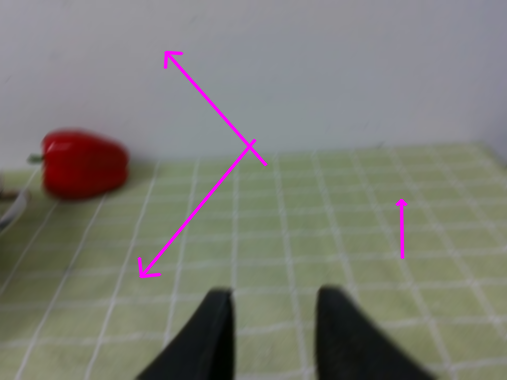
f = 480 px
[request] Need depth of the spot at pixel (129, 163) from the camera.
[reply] 60.7 cm
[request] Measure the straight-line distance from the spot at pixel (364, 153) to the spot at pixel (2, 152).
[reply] 44.7 cm
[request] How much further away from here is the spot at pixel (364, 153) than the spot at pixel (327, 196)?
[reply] 8.7 cm
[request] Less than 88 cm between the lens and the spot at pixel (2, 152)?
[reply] yes
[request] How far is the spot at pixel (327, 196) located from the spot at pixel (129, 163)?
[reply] 25.7 cm
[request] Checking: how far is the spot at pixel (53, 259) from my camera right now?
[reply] 43.9 cm
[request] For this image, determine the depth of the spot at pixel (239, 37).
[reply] 52.6 cm
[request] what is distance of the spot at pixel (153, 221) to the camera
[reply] 48.5 cm
